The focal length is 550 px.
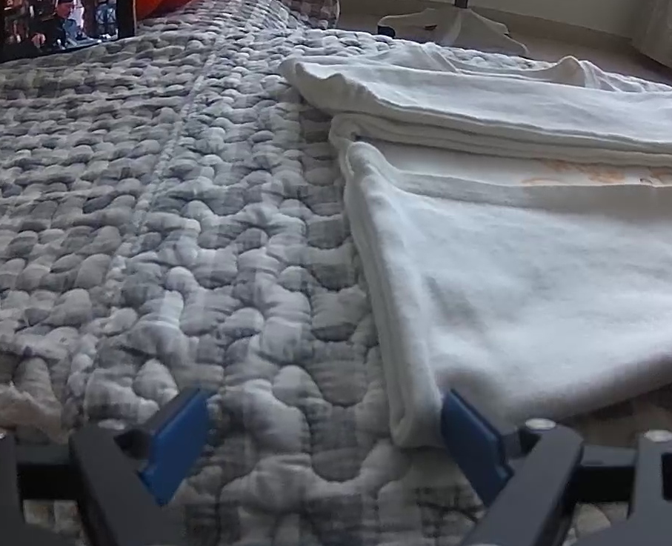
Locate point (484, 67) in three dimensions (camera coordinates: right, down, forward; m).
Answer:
(0.125, -0.171, 0.429)

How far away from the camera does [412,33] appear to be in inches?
75.69

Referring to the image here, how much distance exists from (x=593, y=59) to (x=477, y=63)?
2.021 metres

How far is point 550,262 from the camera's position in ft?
0.757

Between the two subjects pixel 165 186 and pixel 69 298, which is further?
pixel 165 186

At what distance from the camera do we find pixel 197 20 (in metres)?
0.562

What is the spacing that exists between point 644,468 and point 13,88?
1.607ft

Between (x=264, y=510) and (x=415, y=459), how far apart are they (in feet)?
0.153

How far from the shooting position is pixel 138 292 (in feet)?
0.653

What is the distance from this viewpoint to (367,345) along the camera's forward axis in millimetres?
186

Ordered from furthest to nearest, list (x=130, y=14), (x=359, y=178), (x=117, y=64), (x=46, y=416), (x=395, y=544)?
(x=130, y=14), (x=117, y=64), (x=359, y=178), (x=46, y=416), (x=395, y=544)

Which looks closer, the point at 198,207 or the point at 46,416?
the point at 46,416

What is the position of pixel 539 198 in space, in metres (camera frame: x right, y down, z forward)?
(0.102, -0.037, 0.265)

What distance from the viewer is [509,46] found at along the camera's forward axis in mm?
1826

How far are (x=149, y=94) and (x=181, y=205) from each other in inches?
7.53

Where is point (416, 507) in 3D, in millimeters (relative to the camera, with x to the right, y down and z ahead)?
(23, 67, 148)

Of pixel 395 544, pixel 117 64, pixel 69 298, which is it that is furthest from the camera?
pixel 117 64

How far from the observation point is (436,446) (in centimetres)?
16.0

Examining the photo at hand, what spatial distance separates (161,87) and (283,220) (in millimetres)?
234

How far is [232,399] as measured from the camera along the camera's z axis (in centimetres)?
16.6

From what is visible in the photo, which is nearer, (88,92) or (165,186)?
(165,186)

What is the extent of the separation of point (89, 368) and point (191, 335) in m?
0.038

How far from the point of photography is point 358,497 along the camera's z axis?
0.150 meters
